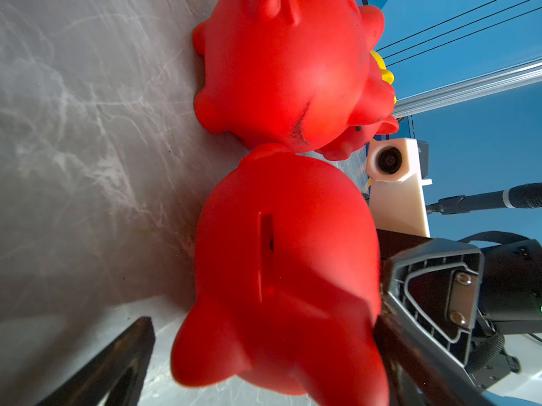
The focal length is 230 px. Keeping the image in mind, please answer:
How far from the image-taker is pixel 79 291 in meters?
0.092

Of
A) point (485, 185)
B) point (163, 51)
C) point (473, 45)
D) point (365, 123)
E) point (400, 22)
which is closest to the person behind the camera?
point (163, 51)

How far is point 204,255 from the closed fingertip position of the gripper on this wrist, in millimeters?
39

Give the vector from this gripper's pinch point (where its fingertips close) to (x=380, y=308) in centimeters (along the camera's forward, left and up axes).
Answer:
(0.0, -4.8, 0.8)

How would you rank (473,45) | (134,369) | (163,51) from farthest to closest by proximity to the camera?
(473,45) > (163,51) > (134,369)

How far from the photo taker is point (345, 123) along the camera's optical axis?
0.495ft

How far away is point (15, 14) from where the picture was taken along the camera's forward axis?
0.266ft

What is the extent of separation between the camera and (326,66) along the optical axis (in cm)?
11.6

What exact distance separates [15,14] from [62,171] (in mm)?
56

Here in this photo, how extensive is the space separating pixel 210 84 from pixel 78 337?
134 mm

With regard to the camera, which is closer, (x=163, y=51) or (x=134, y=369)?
(x=134, y=369)

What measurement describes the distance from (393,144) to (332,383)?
0.560 ft

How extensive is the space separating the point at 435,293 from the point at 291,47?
15.5 centimetres

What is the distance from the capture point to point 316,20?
0.107m

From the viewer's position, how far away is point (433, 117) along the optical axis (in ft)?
2.594

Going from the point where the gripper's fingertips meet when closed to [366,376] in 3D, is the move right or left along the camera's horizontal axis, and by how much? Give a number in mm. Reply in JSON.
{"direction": "right", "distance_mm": 32}

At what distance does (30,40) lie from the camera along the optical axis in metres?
0.084

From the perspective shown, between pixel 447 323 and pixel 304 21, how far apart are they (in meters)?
0.171

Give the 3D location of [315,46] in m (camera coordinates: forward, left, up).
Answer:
(0.110, -0.021, 0.071)

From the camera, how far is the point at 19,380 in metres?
0.076

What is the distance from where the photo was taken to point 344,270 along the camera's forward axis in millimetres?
85

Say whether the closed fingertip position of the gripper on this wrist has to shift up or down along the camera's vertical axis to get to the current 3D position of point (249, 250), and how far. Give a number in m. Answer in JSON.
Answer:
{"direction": "up", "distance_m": 0.032}

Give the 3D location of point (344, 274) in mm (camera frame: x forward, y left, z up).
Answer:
(84, -27, -24)

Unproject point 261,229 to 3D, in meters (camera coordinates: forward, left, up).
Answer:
(0.088, 0.004, -0.010)

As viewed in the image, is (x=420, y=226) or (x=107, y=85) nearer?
(x=107, y=85)

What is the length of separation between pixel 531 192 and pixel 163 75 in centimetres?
63.3

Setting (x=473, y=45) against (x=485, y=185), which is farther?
(x=485, y=185)
